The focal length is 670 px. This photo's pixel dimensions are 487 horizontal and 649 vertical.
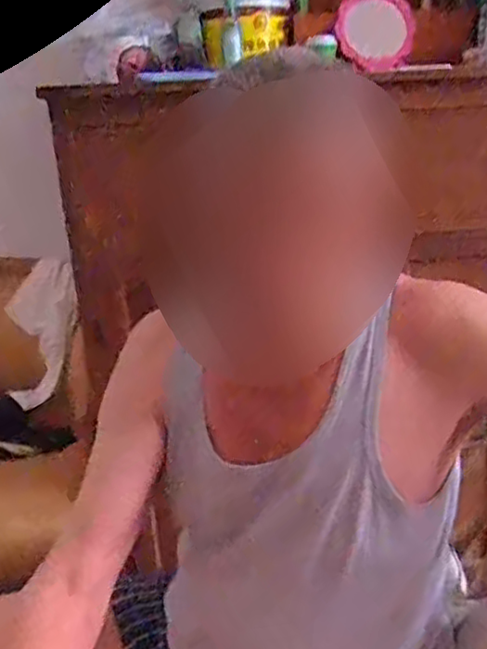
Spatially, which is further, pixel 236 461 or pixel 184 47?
pixel 184 47

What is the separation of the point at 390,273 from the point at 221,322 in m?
0.215

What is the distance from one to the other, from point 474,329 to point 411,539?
237 mm

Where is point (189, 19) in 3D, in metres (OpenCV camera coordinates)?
(-0.099, -0.570, 1.285)

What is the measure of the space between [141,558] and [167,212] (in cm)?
40.6

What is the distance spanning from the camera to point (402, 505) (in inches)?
25.10

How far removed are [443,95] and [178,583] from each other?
903 millimetres

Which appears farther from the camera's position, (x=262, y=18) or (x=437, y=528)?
(x=262, y=18)

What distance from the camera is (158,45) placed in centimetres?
127.9

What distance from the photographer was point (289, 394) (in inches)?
25.78

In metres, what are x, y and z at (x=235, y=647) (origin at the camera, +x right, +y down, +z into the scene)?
(-0.010, 0.381, 0.771)

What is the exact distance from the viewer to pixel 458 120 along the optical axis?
1155 mm

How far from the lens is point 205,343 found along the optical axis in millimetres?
762

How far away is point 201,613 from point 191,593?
0.027 m

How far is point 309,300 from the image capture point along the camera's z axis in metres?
0.620

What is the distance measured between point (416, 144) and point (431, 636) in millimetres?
896

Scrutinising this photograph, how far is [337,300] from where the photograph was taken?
60.8 centimetres

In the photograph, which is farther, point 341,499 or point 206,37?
point 206,37

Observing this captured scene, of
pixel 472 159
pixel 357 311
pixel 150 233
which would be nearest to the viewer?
pixel 357 311

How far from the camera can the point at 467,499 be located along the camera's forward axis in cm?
115.0

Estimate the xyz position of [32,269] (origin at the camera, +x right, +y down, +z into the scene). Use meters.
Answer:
(-0.485, -0.125, 1.567)

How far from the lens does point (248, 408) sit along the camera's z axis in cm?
66.6

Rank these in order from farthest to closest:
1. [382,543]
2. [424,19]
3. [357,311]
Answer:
[424,19]
[382,543]
[357,311]
